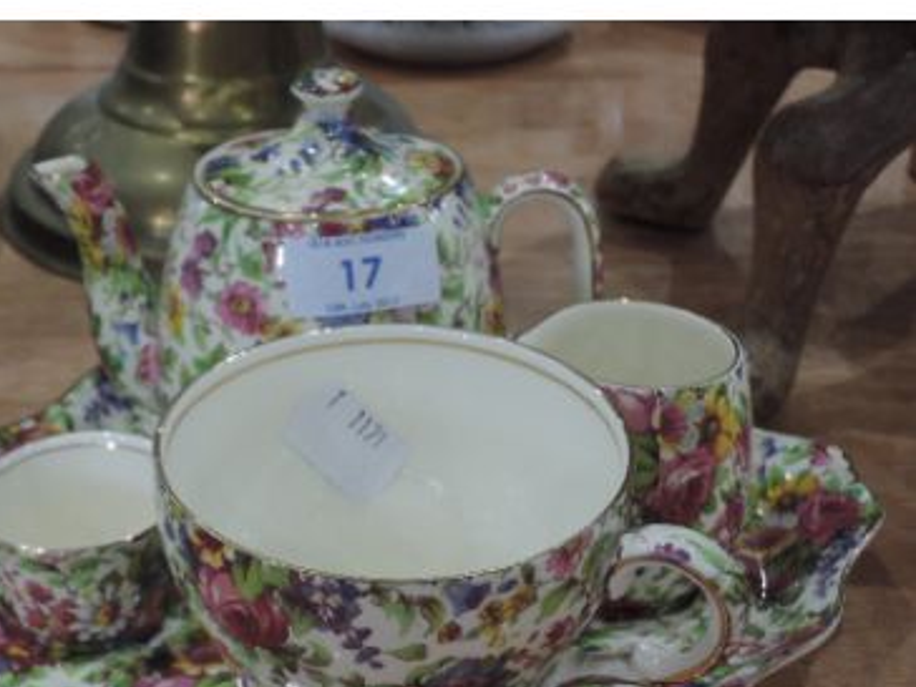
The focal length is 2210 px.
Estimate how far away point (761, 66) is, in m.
0.67
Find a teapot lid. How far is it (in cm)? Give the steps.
Pixel: (325, 162)
Opposite edges: (197, 167), (456, 157)
Apparent span = √((456 - 197)² + (167 - 157)²) = 259 px
Actual span ≈ 6.4 cm
Distance from the camera = focal length × actual span / apparent span = 2210 × 6.4 / 259 = 54.6 cm
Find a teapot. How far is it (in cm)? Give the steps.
Pixel: (300, 242)
Opposite edges: (84, 278), (582, 197)
Apparent span = √((582 - 84)² + (278 - 197)²) = 505 px
Actual span ≈ 12.4 cm
Distance from the camera = focal length × actual span / apparent span = 2210 × 12.4 / 505 = 54.3 cm
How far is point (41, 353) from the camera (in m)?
0.67
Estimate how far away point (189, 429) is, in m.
0.48
